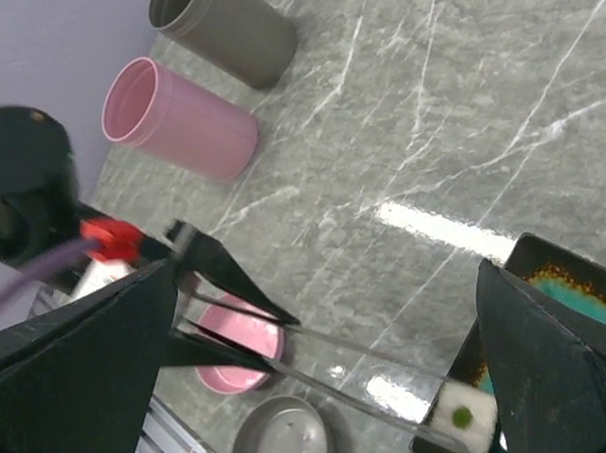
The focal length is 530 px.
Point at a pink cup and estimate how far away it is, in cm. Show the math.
Position in the image: (158, 111)
Edges: (110, 88), (248, 164)
Size in pixels = sqrt((248 - 110)^2 + (164 - 88)^2) = 158 px
True size: about 18.9 cm
Depth = focal length * true size / size in pixels = 530 * 18.9 / 158 = 63.4 cm
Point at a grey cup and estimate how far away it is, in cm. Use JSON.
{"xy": [205, 10], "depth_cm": 59.0}
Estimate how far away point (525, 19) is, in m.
0.504
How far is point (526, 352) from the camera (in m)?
0.107
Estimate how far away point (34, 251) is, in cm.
30.7
